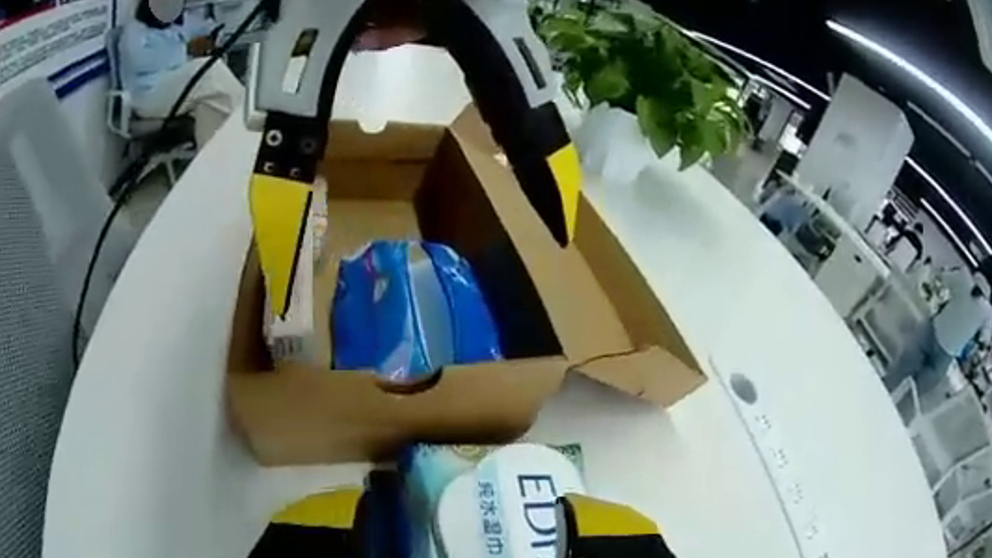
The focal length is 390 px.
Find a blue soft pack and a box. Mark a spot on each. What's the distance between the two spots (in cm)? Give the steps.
Blue soft pack: at (412, 317), depth ≈ 21.4 cm
Box: at (551, 307), depth ≈ 21.1 cm
Offset across the image ≈ 7.6 cm
Depth offset = 21.4 - 21.1 = 0.3 cm
Straight-line distance = sqrt(offset across the image^2 + depth offset^2) = sqrt(7.6^2 + 0.3^2) = 7.6 cm
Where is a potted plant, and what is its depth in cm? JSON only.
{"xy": [656, 90], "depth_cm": 46.7}
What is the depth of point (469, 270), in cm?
27.1
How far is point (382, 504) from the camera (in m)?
0.19
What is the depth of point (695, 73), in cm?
44.1
